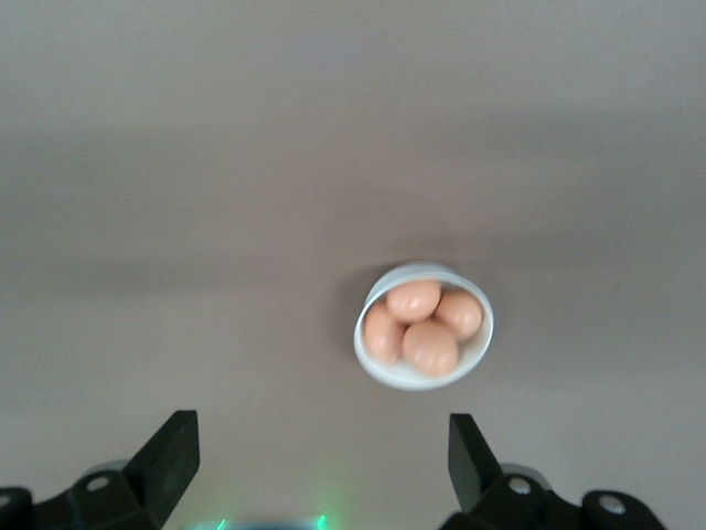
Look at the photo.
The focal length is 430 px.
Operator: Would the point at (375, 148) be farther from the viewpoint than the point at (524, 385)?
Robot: No
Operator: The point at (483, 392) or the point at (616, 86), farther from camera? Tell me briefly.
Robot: Probably the point at (483, 392).
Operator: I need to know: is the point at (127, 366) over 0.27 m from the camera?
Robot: Yes
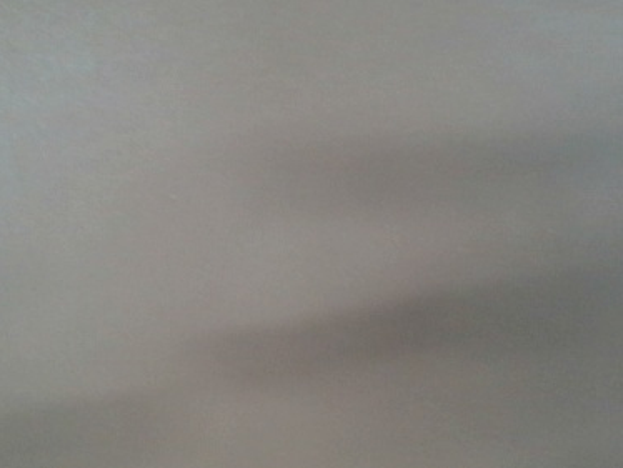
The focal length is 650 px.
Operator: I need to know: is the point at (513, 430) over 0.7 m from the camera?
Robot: No
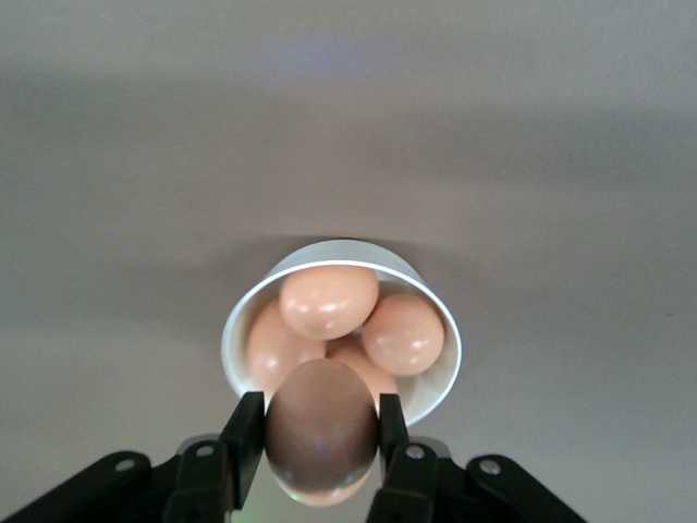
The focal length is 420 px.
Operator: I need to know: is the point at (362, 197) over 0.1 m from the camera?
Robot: Yes
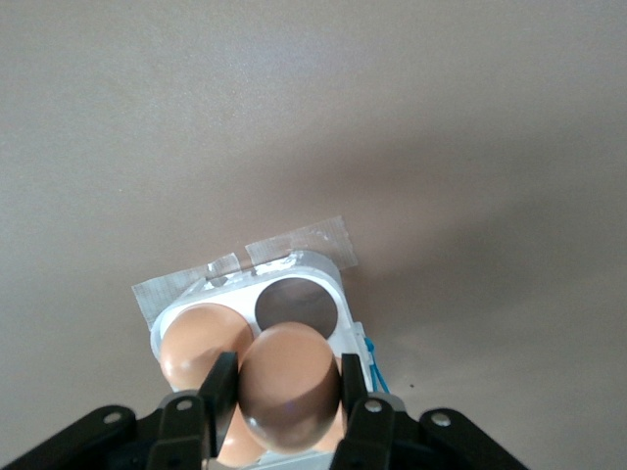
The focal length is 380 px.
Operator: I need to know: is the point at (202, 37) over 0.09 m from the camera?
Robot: Yes
